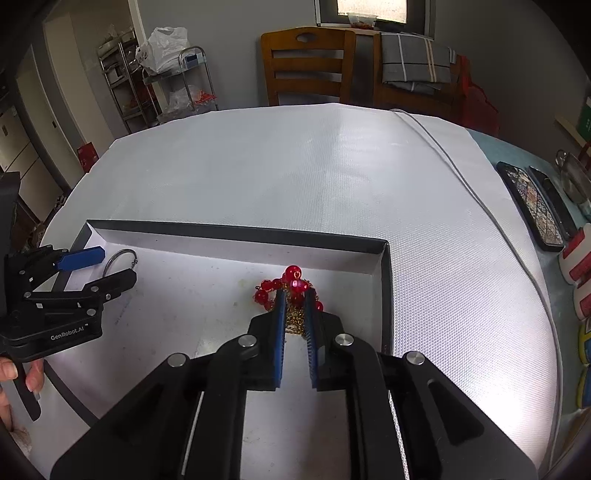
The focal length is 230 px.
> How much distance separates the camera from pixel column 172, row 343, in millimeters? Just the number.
140
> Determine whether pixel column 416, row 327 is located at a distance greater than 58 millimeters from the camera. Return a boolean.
true
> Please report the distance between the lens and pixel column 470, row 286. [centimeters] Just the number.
14.5
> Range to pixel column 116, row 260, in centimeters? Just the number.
18.8
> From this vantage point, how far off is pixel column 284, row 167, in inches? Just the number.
9.7
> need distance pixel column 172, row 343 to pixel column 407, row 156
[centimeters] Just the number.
31.5
